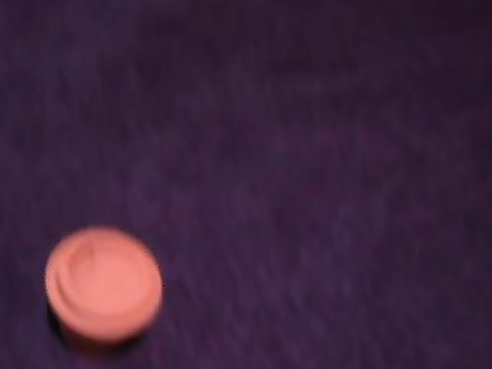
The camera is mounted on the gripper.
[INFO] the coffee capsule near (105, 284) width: 30 mm
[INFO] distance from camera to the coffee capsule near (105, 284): 160 mm
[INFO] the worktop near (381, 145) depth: 265 mm
